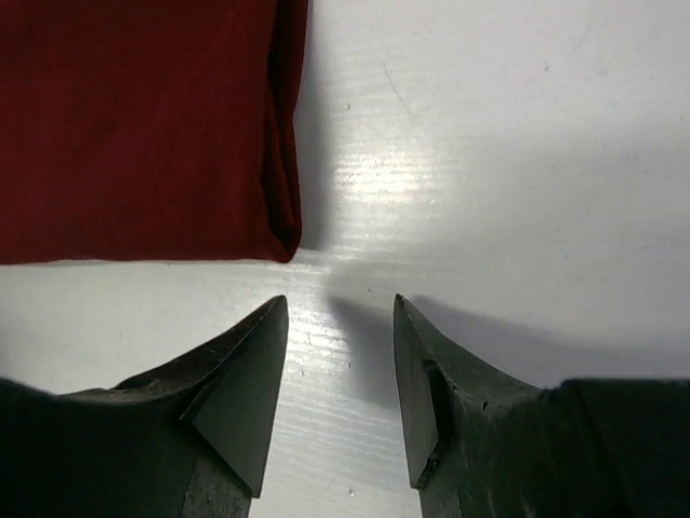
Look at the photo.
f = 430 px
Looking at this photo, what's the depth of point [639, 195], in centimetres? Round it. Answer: 12 cm
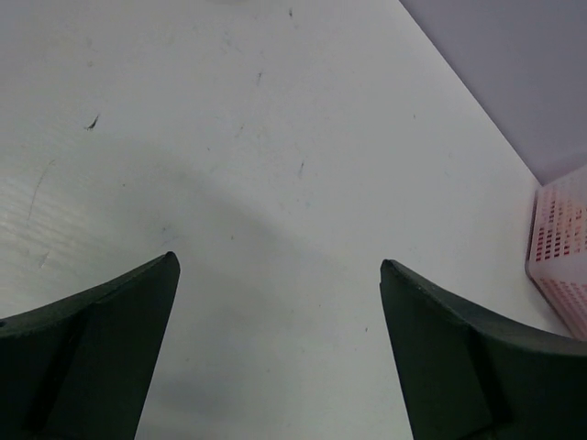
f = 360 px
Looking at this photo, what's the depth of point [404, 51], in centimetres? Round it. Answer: 46 cm
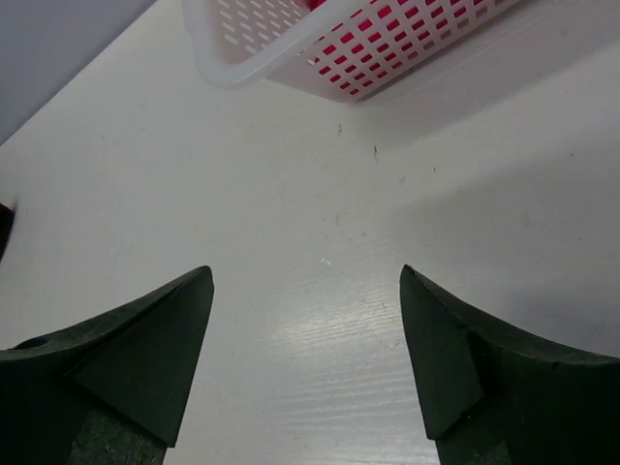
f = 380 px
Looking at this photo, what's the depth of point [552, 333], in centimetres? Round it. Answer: 18 cm
